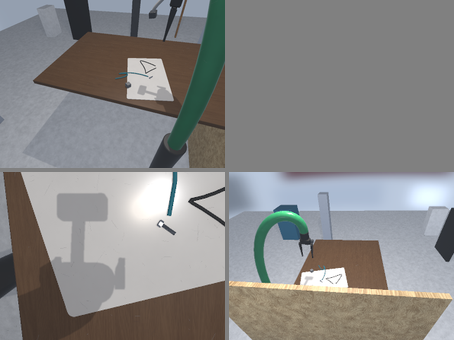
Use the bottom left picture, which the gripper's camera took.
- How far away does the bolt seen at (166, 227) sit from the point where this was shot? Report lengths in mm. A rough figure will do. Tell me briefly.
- Maybe 357 mm.
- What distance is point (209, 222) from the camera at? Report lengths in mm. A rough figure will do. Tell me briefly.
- That's 357 mm.
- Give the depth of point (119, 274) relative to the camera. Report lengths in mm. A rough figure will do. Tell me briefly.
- 386 mm, roughly.
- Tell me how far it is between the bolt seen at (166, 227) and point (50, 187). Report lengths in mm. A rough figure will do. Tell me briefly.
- Roughly 180 mm in a straight line.
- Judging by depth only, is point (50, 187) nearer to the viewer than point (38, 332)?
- yes
